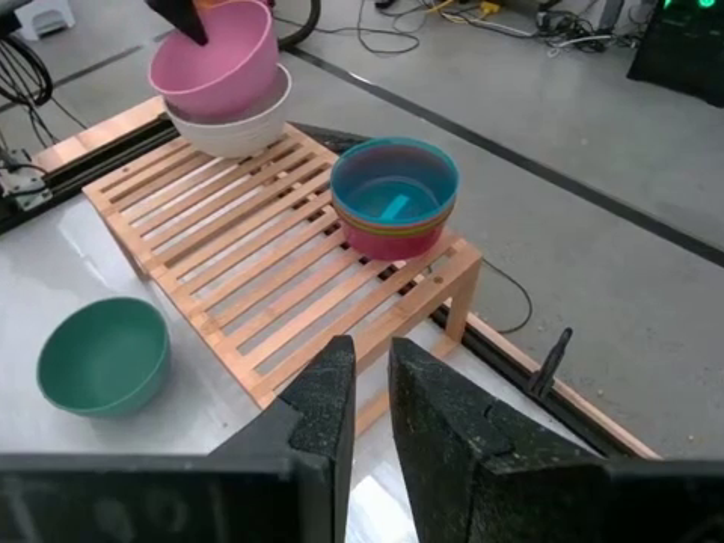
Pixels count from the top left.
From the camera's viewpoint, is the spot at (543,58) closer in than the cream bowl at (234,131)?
No
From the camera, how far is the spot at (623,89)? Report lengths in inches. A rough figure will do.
I'd say 98 in.
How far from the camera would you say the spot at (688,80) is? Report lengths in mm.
2398 mm.
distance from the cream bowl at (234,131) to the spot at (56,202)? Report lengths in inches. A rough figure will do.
Around 21 in, point to point.
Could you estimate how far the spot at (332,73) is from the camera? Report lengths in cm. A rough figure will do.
I'd estimate 278 cm.
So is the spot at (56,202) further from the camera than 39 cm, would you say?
Yes
